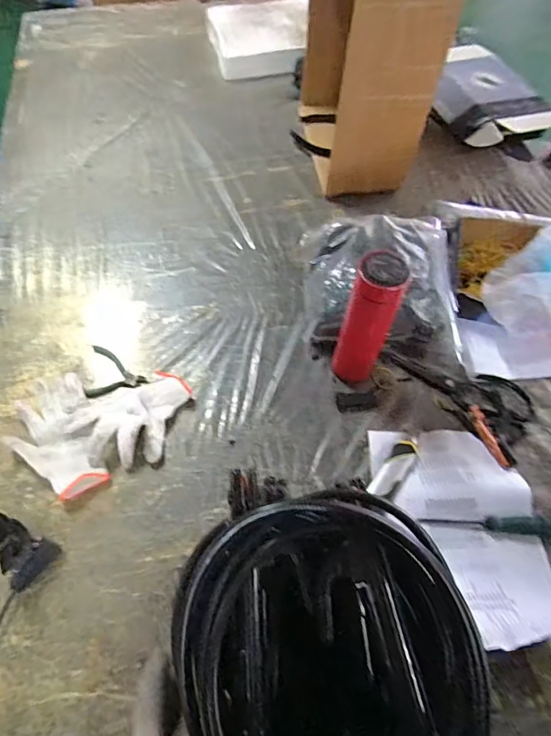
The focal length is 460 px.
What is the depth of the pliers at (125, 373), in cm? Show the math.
Opposite edges: (92, 346), (148, 382)
Actual size parallel to the image plane: about 11.3 cm
Size in pixels = sqrt((148 - 92)^2 + (382 - 346)^2) = 67 px
Distance = focal length * actual size / size in pixels = 460 * 11.3 / 67 = 77.6 cm
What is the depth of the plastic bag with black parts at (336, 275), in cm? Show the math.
Opposite edges: (305, 300), (456, 300)
Actual size parallel to the image plane: about 26.3 cm
Size in pixels = 456 - 305 = 151 px
Distance = focal length * actual size / size in pixels = 460 * 26.3 / 151 = 80.1 cm
